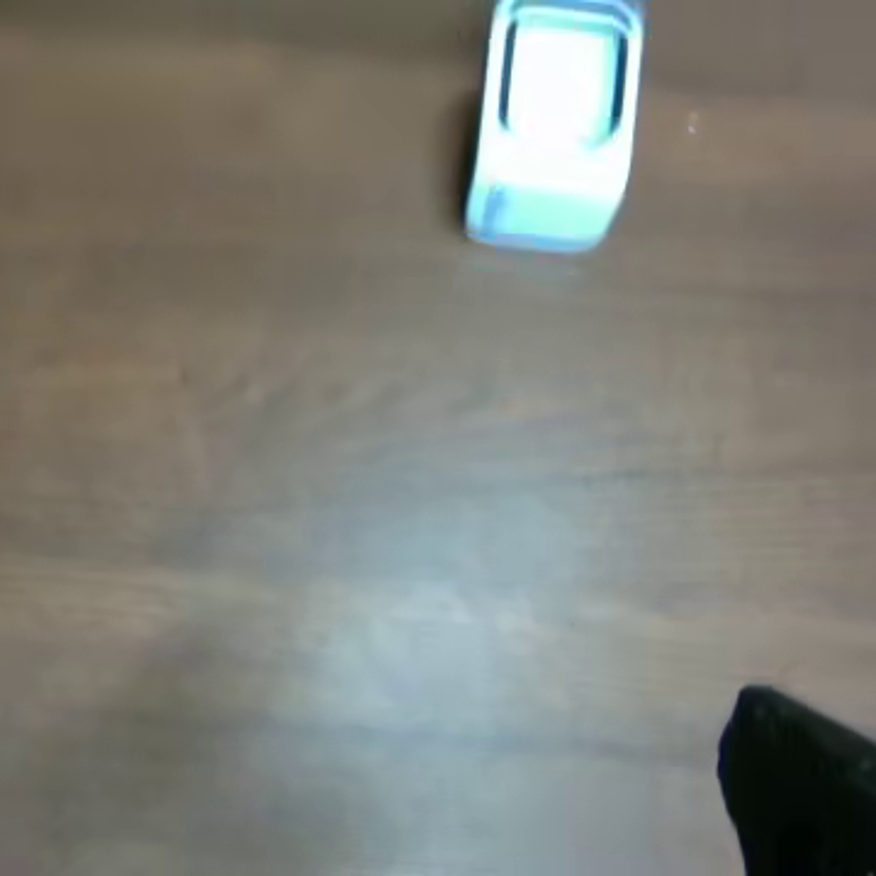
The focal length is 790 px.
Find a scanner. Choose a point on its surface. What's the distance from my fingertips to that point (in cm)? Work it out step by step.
Where the fingertips would meet: at (337, 720), depth ≈ 9.5 cm
Scanner: at (553, 127), depth ≈ 47.8 cm
Ahead = object depth - fingertip depth = 47.8 - 9.5 = 38.3 cm
Right of the fingertips ≈ 12.7 cm
Down from the fingertips ≈ -22.4 cm
Distance = √(ahead² + right² + down²) = √(38.3² + 12.7² + (-22.4)²) = 46.2 cm
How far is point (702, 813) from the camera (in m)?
0.408
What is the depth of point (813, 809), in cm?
7.8
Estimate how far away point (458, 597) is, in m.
0.445
